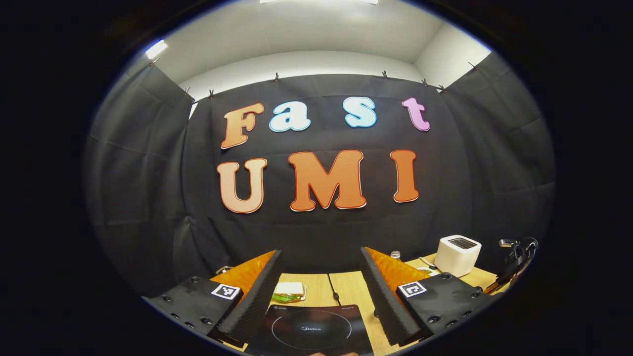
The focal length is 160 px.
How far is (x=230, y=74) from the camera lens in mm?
1524

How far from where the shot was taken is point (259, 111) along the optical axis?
917 mm

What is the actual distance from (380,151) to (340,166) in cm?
23.4

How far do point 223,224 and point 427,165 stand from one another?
120.8cm

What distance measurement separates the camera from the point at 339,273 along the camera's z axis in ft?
2.113

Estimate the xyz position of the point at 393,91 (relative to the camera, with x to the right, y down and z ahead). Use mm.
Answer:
(589, -763, 915)

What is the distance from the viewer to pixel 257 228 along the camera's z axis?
0.746 m

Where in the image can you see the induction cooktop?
(310, 330)

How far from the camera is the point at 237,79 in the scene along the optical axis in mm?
1538

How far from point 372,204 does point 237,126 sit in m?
0.949

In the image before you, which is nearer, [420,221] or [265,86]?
[420,221]

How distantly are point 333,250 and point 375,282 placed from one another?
69.6 cm

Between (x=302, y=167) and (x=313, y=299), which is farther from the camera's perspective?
(x=302, y=167)

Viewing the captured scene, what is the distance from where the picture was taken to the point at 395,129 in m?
0.788

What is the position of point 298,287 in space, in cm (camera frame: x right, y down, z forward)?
(-6.8, 48.1, 48.3)

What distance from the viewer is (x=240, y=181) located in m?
0.764

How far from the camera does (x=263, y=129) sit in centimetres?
85.3

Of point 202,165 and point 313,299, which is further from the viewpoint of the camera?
point 202,165
